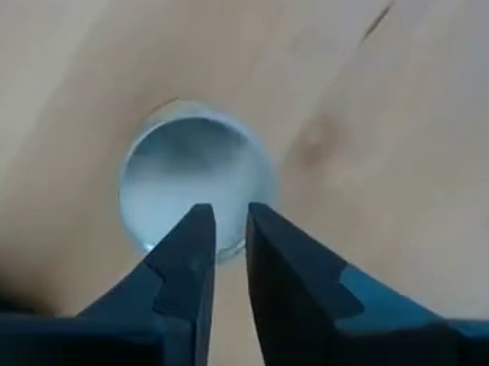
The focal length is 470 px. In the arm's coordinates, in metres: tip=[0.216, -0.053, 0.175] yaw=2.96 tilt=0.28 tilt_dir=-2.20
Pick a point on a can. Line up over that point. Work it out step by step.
Can: pixel (193, 176)
Where the gripper would land: (181, 166)
Offset right in the image ≈ 0.006 m
Offset up in the image ≈ -0.005 m
Image right, in the arm's axes = (cos(yaw), sin(yaw)) = (cos(2.96), sin(2.96)) = (-0.984, 0.181)
Image up, in the arm's axes = (-sin(yaw), cos(yaw)) = (-0.181, -0.984)
Move = offset right × image right + offset up × image up = 0.006 × (-0.984, 0.181) + (-0.005) × (-0.181, -0.984) = (-0.005, 0.006) m
Target = tip + move = (0.216, -0.053) + (-0.005, 0.006) = (0.211, -0.047) m
Length of the move = √((-0.005)² + 0.006²) = 0.008 m
Already lined up (within 0.02 m)? 0.008 < 0.02, so yes
